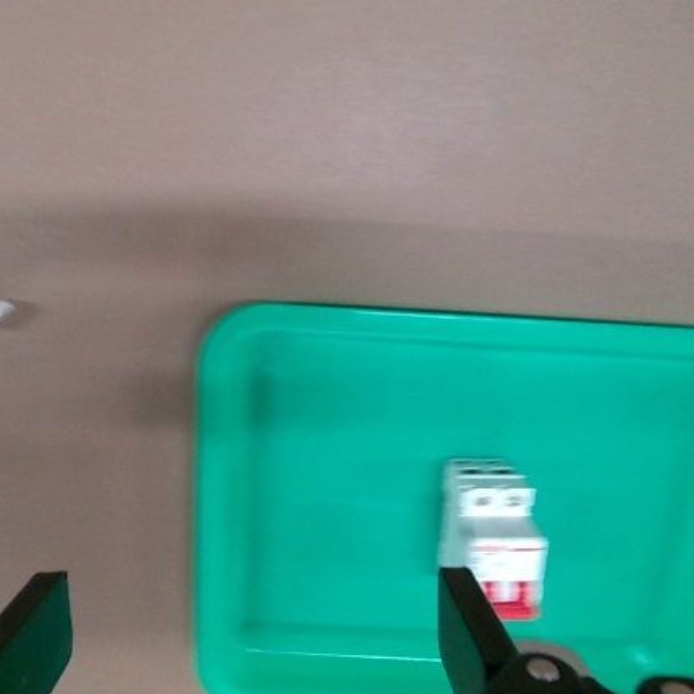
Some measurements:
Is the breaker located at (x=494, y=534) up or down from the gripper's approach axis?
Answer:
Down.
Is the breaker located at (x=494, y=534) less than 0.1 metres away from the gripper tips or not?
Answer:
No.
